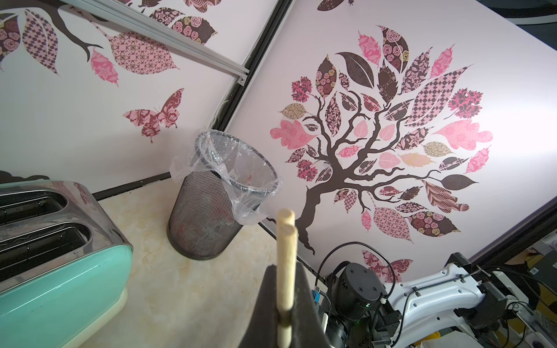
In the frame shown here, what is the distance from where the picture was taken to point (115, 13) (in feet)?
1.07

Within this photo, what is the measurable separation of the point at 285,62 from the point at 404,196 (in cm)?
63.6

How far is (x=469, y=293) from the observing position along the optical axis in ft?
1.16

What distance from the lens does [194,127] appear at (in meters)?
0.76

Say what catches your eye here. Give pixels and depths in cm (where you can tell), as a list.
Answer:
- toaster (60,286): 21.5 cm
- bin (205,223): 47.1 cm
- chopsticks (286,256)

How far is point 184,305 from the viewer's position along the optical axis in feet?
1.42

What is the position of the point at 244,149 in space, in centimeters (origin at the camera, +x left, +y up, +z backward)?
(11.4, 5.1, -60.8)

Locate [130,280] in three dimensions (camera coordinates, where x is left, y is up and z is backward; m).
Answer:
(0.316, -0.225, -0.410)

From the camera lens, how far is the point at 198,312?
0.44 m

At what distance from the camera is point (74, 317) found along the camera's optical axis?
25.9cm

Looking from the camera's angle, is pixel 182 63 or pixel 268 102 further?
pixel 268 102

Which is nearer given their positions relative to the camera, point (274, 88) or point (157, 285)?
point (157, 285)

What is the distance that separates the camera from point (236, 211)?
1.447ft

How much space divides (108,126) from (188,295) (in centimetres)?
42.2

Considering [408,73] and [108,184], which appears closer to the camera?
[108,184]

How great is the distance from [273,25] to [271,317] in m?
0.82

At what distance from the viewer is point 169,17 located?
427 mm

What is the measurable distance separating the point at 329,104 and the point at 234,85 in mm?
381
